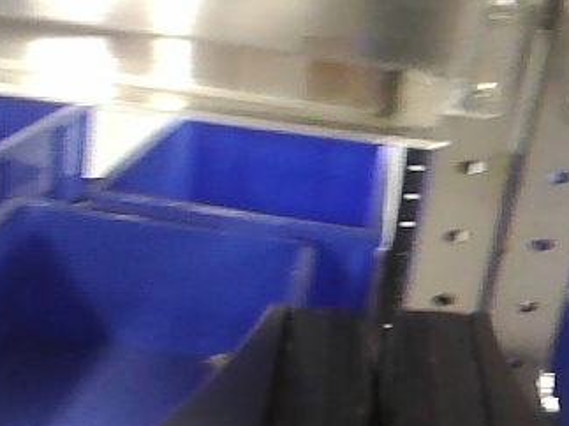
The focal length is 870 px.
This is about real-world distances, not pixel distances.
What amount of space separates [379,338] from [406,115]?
26.9 cm

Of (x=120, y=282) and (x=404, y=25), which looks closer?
(x=404, y=25)

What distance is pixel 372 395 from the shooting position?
101mm

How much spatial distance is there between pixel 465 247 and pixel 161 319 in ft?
1.788

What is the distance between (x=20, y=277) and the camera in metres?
0.997

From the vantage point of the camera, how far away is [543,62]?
47.7 centimetres

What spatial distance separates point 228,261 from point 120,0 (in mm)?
656

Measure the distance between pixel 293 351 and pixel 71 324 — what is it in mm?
945

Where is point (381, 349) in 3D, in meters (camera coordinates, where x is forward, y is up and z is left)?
(0.111, -0.018, -0.012)

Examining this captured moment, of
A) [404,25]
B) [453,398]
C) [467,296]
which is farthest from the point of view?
[467,296]

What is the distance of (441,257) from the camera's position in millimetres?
540

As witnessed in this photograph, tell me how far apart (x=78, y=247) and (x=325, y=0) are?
28.22 inches

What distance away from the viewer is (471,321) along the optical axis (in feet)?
0.375

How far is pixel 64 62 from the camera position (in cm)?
37.3

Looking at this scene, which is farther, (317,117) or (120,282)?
(120,282)

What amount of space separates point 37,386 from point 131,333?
4.78 inches

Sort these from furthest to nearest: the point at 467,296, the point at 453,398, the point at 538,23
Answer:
the point at 467,296 → the point at 538,23 → the point at 453,398

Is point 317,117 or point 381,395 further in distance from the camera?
point 317,117

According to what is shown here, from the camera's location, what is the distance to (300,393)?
0.329 feet

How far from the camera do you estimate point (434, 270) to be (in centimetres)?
54.5

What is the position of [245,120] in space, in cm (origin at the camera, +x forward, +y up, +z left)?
(37.0, 3.9, 1.6)

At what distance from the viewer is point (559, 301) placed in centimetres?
54.6

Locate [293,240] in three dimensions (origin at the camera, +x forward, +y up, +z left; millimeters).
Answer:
(978, -31, -10)
